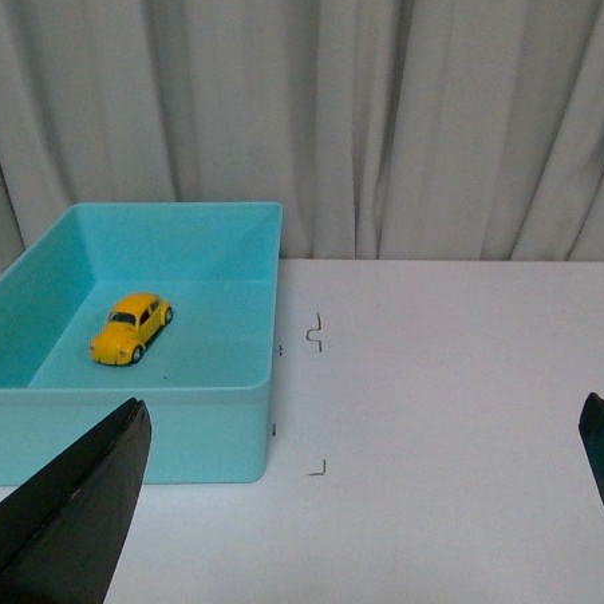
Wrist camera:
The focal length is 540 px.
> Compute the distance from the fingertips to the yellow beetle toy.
434 mm.
